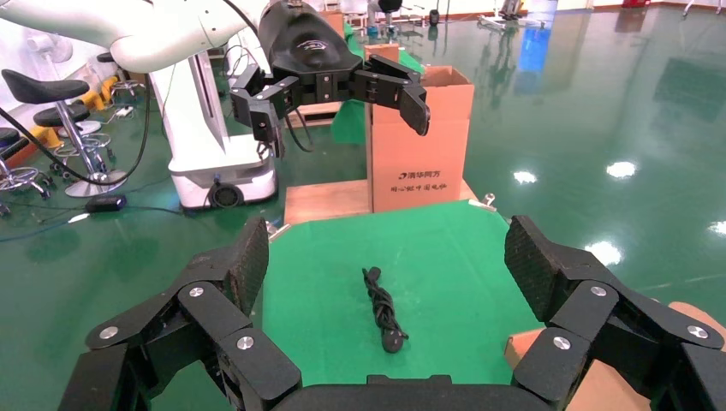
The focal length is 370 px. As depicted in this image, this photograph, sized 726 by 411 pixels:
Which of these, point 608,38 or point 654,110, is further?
point 608,38

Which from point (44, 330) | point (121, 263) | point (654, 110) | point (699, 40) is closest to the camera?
point (44, 330)

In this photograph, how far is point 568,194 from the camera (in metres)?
2.07

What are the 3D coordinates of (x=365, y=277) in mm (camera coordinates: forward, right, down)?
(786, 0, 143)

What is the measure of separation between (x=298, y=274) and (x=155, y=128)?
3.30 m

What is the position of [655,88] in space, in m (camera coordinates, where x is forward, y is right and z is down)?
(3.406, 2.673, -1.118)

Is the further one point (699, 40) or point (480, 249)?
point (699, 40)

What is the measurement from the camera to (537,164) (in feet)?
7.72

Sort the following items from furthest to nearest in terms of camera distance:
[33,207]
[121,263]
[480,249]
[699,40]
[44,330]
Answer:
[699,40] → [33,207] → [121,263] → [44,330] → [480,249]

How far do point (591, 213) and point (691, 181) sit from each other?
76.5cm

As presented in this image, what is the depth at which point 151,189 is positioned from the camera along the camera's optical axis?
2487 mm

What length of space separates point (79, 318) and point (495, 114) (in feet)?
9.82

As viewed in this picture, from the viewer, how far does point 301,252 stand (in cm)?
86.7

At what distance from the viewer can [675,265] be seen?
5.189 feet

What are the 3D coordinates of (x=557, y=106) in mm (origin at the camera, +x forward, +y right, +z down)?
(3150, 1633, -877)

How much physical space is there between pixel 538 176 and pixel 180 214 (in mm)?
2165

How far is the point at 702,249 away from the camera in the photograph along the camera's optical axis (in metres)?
1.66

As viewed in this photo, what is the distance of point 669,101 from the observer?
10.277ft

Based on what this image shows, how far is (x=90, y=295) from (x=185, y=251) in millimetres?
442

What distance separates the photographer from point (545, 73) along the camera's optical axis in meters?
3.73

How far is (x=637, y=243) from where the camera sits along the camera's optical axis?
1716mm

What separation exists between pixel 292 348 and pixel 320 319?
76mm

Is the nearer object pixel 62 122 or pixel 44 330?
pixel 44 330
